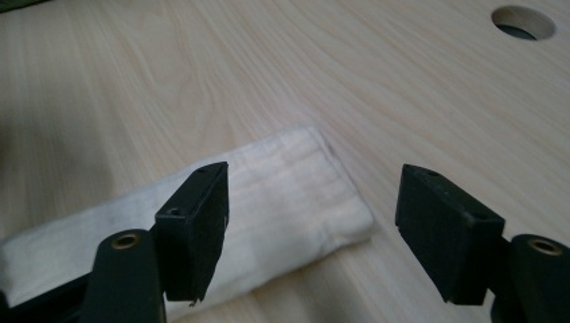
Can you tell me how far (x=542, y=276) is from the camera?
0.180 ft

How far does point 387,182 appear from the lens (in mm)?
168

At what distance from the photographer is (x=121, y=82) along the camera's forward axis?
215 mm

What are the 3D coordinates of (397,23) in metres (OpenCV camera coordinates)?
(0.095, -0.116, 0.244)

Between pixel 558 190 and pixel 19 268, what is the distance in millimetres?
290

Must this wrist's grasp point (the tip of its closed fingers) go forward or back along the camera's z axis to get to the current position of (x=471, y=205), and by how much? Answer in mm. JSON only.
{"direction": "back", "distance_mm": 42}

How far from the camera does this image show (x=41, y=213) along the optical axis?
162 mm

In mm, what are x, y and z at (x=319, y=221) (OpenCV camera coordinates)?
(19, 32, 157)

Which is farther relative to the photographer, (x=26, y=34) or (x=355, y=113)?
(x=26, y=34)

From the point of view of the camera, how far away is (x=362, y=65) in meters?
0.219

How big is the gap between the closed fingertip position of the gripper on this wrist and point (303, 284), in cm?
6.0

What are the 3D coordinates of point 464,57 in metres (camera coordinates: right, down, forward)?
(0.137, -0.079, 0.222)

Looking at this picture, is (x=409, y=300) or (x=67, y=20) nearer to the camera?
(x=409, y=300)

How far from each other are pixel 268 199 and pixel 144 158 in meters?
0.082

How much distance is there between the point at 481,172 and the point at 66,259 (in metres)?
0.232

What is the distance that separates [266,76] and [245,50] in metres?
0.034

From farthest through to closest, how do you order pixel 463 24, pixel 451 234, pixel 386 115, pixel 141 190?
pixel 463 24
pixel 386 115
pixel 141 190
pixel 451 234

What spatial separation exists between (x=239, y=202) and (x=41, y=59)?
208 millimetres

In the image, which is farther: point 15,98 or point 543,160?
point 15,98

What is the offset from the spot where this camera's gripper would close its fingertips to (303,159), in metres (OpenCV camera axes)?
(0.002, -0.008, 0.065)

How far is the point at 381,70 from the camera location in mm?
215

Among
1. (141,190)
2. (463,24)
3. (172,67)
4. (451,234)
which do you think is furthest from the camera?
(463,24)

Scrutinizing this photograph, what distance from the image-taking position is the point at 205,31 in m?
0.244

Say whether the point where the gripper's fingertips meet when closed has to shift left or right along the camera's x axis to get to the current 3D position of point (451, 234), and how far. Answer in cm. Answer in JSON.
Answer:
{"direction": "right", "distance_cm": 3.2}

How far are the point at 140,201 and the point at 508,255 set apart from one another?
0.540 ft

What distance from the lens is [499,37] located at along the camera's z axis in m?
0.233

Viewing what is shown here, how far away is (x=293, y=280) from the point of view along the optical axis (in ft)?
0.466
